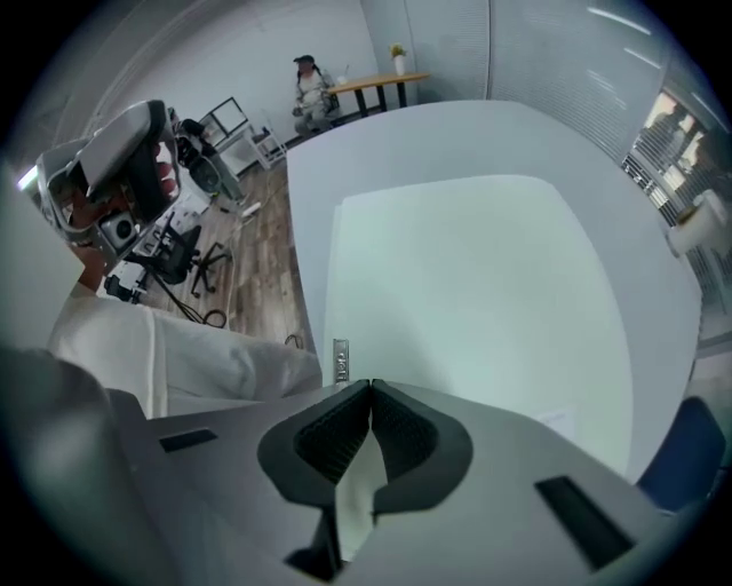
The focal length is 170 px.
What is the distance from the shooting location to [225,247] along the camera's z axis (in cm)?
163.5

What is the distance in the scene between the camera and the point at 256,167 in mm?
2240

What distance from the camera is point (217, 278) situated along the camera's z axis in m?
1.504

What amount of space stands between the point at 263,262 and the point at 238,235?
732 mm

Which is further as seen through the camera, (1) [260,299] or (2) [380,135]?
(1) [260,299]

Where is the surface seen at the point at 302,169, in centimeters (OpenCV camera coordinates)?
(-15.4, -28.4, 33.8)

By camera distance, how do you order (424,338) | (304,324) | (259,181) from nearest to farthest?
1. (424,338)
2. (304,324)
3. (259,181)

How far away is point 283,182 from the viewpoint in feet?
5.770

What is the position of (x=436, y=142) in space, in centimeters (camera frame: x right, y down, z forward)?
(13.6, -30.7, 27.6)

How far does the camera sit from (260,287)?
1.283 meters

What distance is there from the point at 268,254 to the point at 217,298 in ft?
2.417

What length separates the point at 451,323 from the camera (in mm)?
137

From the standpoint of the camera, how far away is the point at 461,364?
0.420ft

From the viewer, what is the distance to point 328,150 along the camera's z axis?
345mm

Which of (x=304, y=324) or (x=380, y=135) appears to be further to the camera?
(x=304, y=324)

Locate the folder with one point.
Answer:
(482,275)

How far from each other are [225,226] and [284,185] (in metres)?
0.963

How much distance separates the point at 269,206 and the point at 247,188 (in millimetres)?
975
